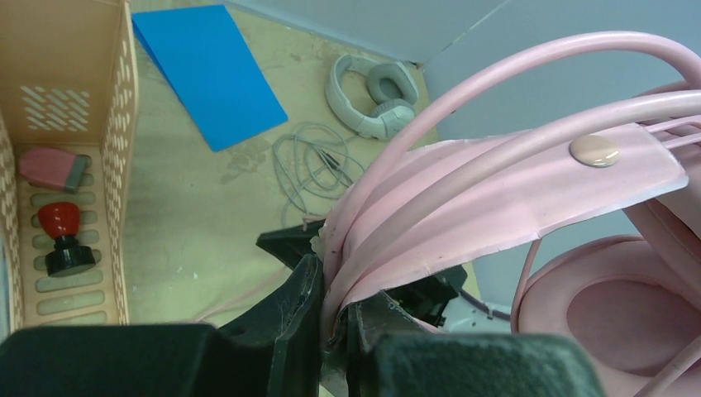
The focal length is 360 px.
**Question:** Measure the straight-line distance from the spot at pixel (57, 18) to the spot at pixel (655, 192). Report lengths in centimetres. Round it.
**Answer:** 35 centimeters

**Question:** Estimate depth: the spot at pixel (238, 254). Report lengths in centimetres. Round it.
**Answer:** 52 centimeters

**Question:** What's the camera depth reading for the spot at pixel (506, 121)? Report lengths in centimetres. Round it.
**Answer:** 81 centimeters

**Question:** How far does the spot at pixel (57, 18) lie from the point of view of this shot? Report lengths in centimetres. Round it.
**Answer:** 25 centimeters

